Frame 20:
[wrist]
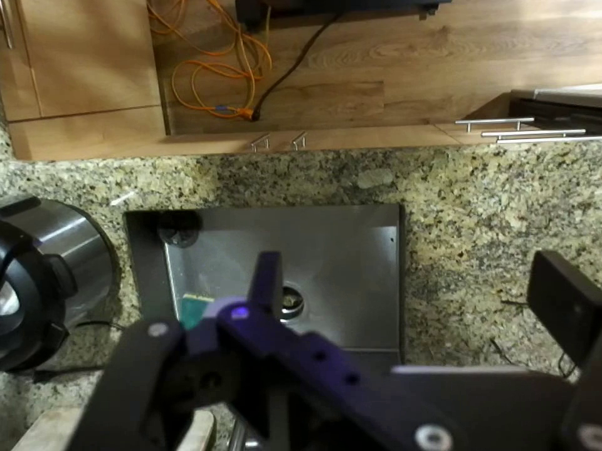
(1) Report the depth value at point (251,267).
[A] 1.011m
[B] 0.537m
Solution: [A] 1.011m
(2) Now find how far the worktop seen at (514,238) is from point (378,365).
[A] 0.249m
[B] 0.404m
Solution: [B] 0.404m
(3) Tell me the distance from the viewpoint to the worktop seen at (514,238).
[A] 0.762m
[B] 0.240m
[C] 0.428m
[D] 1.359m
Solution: [A] 0.762m
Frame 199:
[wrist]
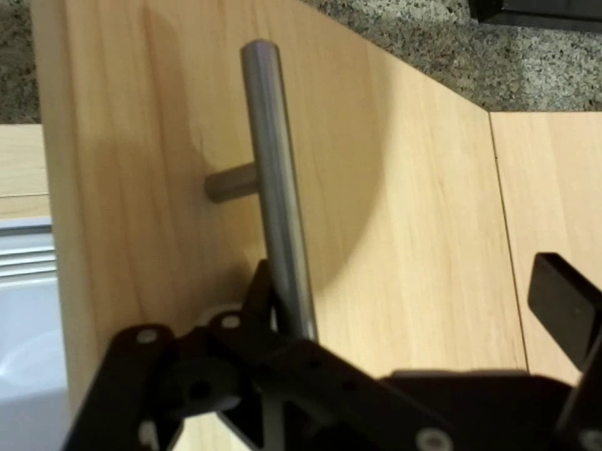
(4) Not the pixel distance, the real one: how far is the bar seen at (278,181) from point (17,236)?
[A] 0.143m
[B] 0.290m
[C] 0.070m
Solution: [B] 0.290m
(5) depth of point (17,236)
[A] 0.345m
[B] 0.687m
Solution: [A] 0.345m
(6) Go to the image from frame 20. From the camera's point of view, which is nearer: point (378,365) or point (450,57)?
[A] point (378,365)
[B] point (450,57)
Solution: [A] point (378,365)
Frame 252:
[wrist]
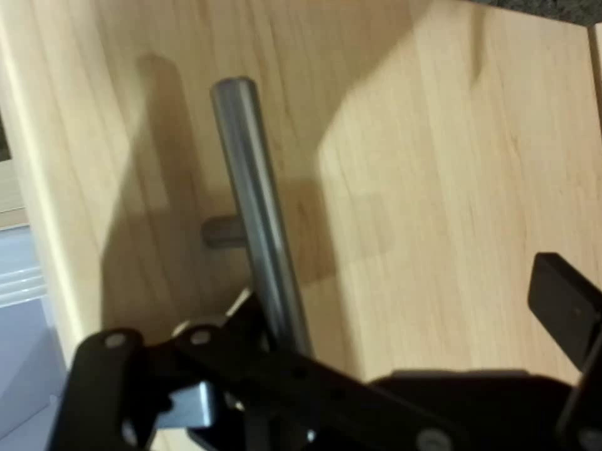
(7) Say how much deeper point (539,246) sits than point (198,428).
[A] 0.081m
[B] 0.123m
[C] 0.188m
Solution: [C] 0.188m
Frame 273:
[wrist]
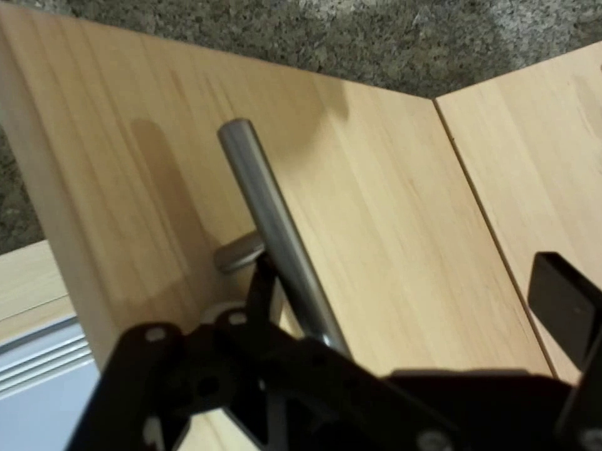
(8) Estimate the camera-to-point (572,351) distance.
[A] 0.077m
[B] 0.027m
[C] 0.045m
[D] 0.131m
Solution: [D] 0.131m
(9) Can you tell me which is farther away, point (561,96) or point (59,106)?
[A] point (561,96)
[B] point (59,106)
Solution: [A] point (561,96)
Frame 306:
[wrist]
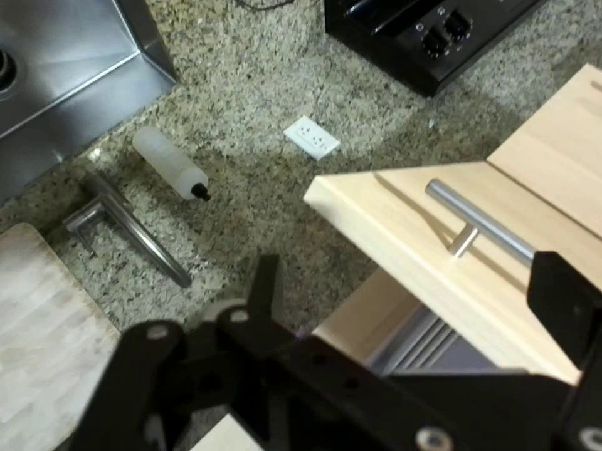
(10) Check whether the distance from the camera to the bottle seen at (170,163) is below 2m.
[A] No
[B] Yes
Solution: [B] Yes
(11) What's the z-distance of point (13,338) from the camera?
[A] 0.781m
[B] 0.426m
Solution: [A] 0.781m
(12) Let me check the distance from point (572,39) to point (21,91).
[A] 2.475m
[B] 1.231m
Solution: [B] 1.231m
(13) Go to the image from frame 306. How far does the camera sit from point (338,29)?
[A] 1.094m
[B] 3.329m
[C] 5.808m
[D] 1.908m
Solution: [A] 1.094m
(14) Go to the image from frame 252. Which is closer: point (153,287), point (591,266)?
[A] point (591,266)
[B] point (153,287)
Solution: [B] point (153,287)
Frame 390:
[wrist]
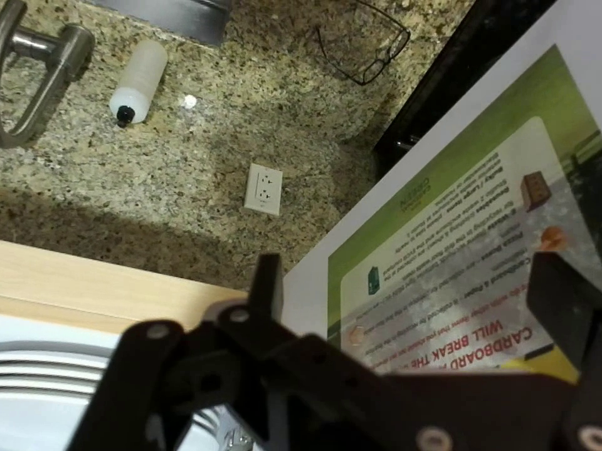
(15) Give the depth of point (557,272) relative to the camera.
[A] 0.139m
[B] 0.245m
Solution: [A] 0.139m
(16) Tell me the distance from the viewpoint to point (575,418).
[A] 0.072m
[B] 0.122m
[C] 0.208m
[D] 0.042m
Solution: [A] 0.072m
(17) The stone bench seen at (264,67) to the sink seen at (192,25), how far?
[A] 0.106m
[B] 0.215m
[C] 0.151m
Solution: [C] 0.151m
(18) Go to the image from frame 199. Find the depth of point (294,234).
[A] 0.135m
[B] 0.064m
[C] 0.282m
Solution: [A] 0.135m
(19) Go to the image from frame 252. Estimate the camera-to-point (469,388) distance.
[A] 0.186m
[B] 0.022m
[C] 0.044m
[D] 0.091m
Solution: [D] 0.091m
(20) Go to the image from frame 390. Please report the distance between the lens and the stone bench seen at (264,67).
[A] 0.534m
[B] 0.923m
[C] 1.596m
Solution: [B] 0.923m
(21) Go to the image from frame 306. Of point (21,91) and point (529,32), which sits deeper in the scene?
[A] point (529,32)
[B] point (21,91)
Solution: [A] point (529,32)
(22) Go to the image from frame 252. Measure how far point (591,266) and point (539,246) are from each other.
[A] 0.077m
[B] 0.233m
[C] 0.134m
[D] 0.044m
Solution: [A] 0.077m
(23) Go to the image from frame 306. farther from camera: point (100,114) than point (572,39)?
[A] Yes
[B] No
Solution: [B] No
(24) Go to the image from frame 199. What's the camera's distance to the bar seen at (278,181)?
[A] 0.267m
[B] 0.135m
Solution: [B] 0.135m
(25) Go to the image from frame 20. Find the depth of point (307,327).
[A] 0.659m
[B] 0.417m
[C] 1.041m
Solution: [C] 1.041m
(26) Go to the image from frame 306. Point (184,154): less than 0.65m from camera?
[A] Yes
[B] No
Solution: [B] No
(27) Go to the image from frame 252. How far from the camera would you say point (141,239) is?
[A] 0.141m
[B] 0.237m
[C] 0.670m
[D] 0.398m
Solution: [A] 0.141m
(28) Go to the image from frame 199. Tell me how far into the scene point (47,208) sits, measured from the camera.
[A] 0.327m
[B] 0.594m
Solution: [A] 0.327m
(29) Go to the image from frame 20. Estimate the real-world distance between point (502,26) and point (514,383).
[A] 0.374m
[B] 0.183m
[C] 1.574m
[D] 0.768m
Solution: [C] 1.574m
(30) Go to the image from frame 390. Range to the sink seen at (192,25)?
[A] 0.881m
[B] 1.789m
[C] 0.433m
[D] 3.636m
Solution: [A] 0.881m
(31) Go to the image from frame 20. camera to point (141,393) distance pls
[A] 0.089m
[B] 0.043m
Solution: [A] 0.089m
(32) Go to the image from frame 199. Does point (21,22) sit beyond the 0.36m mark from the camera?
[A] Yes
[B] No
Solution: [A] Yes
